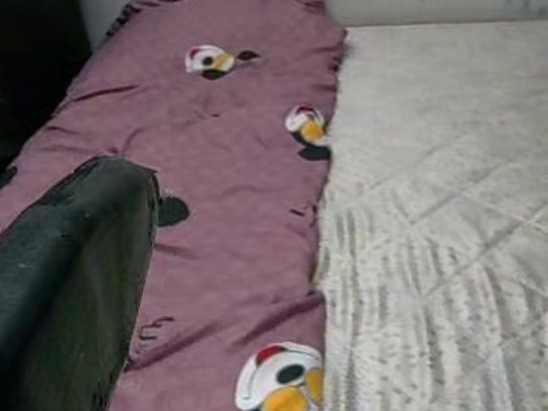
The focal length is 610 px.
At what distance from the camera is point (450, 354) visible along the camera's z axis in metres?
0.585

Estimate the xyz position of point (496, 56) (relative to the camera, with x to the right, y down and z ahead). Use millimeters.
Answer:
(423, -283, 1121)

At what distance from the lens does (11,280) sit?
0.217ft

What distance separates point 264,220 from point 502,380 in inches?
12.59

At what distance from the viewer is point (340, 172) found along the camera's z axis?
0.854 meters

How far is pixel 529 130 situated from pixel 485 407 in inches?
19.55

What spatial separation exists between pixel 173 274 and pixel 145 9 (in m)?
0.767

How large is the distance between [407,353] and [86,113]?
67.3cm

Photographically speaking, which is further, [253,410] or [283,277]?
[283,277]

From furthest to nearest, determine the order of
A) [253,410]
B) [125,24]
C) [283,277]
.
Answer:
1. [125,24]
2. [283,277]
3. [253,410]

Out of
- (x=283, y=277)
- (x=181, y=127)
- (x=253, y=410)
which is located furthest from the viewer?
(x=181, y=127)

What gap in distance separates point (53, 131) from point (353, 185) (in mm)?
493

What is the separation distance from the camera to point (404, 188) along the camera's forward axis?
0.808 meters

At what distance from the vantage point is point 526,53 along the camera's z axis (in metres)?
1.122

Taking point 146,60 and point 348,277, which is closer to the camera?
point 348,277

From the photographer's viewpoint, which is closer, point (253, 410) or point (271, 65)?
point (253, 410)

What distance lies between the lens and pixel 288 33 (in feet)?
3.776

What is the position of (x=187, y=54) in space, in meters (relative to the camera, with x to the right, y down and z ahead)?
(-0.159, -0.279, 1.126)

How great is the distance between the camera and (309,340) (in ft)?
1.968

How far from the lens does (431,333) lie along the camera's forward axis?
0.607 metres

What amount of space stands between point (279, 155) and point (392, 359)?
14.36 inches

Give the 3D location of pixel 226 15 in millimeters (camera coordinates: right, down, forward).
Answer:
(-93, -376, 1193)

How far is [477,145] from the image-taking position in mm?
874
